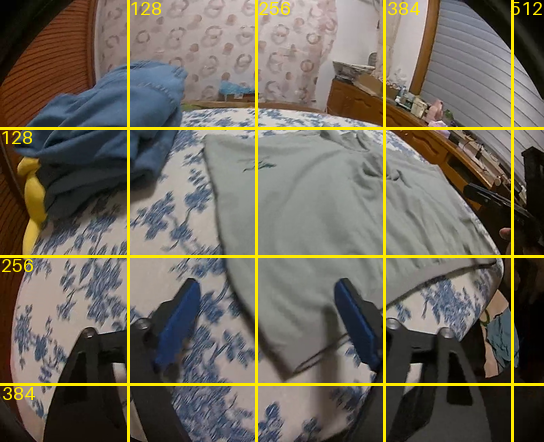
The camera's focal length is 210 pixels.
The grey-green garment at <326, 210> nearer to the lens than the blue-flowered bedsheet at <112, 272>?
No
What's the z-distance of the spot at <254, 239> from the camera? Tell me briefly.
16.2 centimeters or so.
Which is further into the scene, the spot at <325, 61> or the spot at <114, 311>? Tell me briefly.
The spot at <325, 61> sits farther back.
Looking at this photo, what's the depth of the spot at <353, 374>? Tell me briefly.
Its depth is about 10.1 centimeters.
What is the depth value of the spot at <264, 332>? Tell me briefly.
Roughly 10.9 centimeters.
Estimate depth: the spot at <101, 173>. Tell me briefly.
Around 14.0 centimeters.
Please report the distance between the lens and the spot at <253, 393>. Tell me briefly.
9.0 centimeters.
